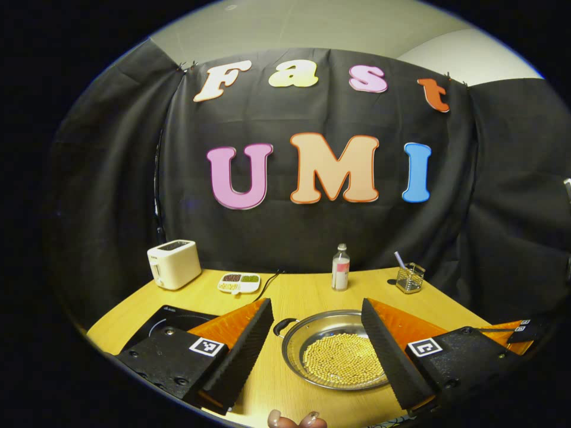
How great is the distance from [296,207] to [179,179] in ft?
1.94

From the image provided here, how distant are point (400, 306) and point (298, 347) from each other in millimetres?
364

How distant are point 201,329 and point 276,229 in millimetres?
684

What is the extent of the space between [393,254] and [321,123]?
705 millimetres

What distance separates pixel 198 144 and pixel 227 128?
0.16 m

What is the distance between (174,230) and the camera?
2.740 feet

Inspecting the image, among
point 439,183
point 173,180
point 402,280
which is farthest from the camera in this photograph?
point 173,180

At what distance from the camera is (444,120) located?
54.3cm

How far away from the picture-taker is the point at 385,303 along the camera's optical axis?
483 millimetres

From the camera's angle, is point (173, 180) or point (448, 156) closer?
point (448, 156)

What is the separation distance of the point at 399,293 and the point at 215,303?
633 mm

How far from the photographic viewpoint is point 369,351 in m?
0.27

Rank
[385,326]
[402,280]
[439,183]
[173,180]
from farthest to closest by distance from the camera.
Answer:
[173,180]
[439,183]
[402,280]
[385,326]

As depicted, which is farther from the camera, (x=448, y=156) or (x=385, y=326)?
(x=448, y=156)

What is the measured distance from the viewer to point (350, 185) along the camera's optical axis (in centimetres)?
67.9

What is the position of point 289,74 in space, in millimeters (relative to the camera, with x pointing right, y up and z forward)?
(-19, 717, 645)

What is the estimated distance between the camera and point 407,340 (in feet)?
0.22

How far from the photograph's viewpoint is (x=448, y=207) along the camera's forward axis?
23.64 inches

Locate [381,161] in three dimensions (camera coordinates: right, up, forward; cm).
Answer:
(36.7, 23.6, 64.9)

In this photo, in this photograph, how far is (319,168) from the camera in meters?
0.69

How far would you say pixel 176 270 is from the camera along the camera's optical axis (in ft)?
1.95

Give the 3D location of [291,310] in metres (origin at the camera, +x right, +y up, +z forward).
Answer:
(0.006, -0.331, 0.510)

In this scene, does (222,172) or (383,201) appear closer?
(383,201)
